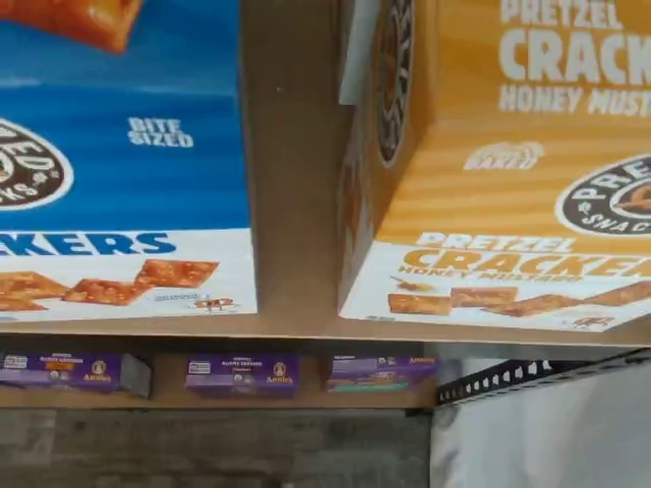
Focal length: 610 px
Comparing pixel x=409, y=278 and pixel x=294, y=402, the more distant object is pixel x=294, y=402.
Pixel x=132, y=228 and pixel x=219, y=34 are 87 millimetres apart.
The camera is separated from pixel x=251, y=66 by 361 millimetres.
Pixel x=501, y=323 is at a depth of 314 millimetres.
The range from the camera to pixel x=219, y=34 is 119 millimetres.
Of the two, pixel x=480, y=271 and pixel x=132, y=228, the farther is pixel x=480, y=271.
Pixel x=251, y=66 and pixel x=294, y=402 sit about 683 millimetres from each other.
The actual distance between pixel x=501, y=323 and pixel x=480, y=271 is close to 99 millimetres.
